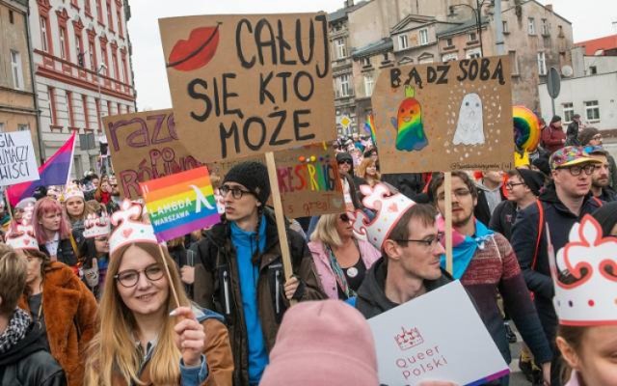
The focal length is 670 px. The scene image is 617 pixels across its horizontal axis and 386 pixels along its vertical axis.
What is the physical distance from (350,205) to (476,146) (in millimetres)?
1825

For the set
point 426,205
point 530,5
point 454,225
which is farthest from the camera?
point 530,5

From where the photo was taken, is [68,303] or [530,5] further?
[530,5]

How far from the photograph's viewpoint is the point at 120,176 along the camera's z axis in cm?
513

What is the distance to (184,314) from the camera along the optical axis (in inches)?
105

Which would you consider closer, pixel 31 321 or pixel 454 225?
pixel 31 321

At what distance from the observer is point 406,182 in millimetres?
9227

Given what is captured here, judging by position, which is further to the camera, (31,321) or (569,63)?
(569,63)

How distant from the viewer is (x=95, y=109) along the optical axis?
4294 cm

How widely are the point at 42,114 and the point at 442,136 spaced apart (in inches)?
1308

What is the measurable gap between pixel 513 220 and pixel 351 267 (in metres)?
2.31

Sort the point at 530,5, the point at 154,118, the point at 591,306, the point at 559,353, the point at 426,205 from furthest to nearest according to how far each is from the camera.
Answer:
the point at 530,5
the point at 154,118
the point at 426,205
the point at 559,353
the point at 591,306

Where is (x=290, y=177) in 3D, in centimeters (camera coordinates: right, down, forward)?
(-12, -11, 456)

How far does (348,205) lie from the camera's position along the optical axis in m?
5.53

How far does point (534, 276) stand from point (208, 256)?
206 centimetres

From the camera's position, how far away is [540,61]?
54875 mm

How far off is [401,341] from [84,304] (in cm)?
254

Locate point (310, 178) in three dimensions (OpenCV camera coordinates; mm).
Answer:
(16, -101, 4496)

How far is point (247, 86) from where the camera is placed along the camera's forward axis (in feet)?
12.0

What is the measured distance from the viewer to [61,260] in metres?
6.43

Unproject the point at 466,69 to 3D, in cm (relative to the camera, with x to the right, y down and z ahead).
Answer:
(94, -73, 397)

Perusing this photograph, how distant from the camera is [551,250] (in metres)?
2.13

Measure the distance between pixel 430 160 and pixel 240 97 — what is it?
1.16m
